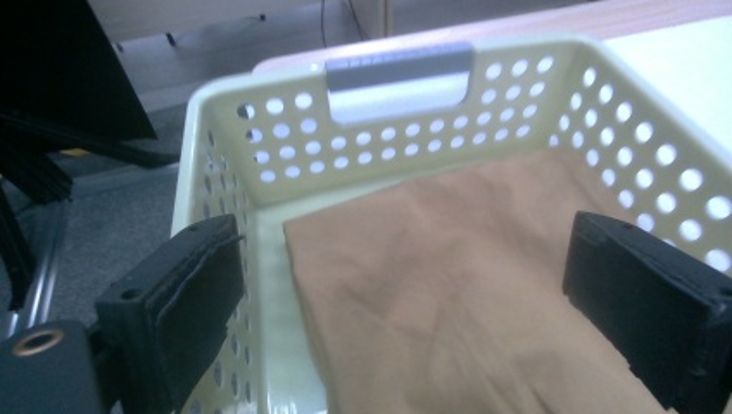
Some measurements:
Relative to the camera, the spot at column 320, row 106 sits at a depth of 19.8 centimeters.
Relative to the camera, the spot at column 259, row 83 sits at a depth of 18.2 centimeters.
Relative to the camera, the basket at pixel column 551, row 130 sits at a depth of 23.4 centimeters.
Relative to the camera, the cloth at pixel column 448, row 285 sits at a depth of 18.1 centimeters.
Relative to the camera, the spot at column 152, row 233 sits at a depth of 100.1 centimeters.
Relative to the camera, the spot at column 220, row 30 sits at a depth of 158.7 centimeters.
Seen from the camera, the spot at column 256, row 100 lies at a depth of 18.7 centimeters.
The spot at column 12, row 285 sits 90.7 centimeters from the camera.
